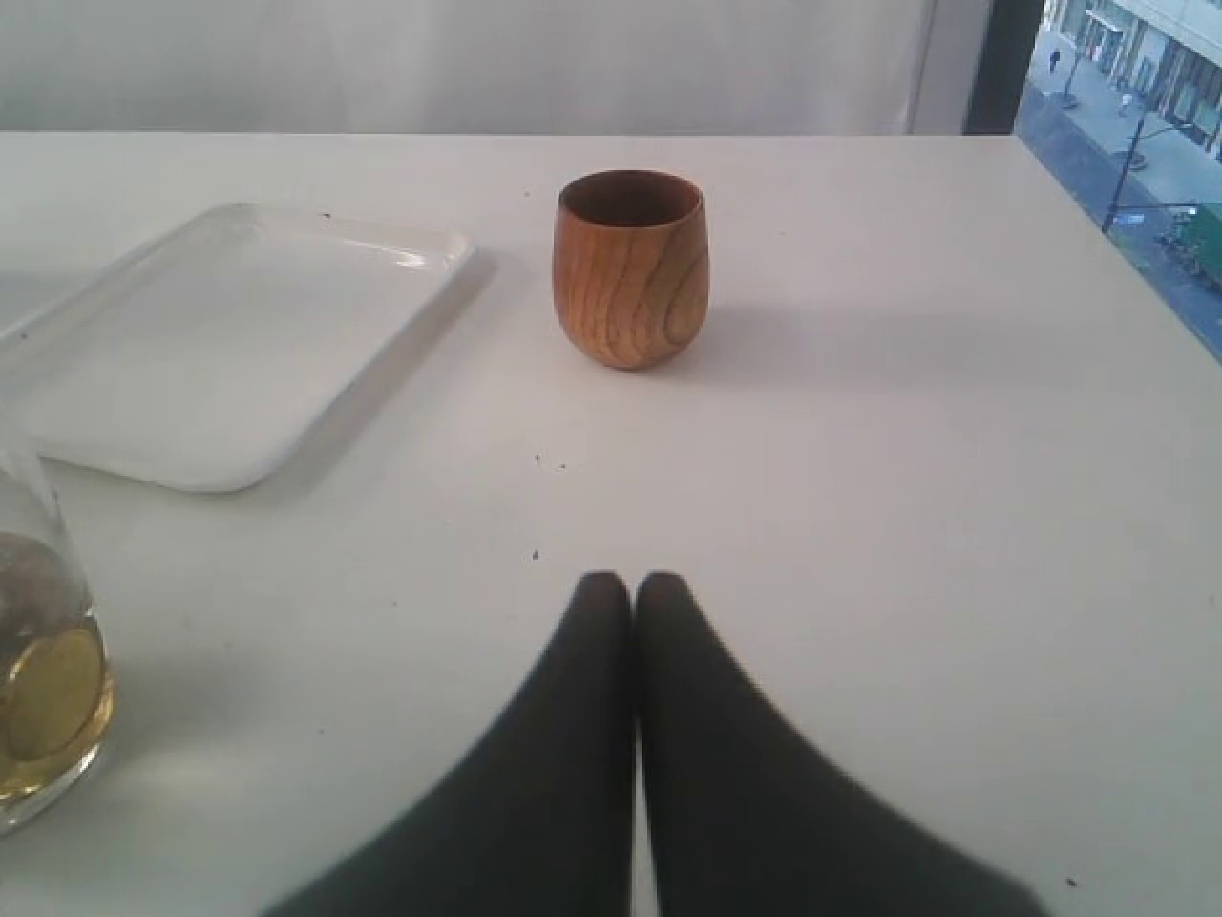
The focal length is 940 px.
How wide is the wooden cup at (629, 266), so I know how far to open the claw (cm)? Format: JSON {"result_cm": 7.2}
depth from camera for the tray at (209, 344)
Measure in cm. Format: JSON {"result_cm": 47.1}
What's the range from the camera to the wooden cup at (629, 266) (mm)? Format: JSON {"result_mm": 408}
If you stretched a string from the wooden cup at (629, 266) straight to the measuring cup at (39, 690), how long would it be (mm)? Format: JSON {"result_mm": 263}
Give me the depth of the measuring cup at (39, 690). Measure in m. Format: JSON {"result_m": 0.254}
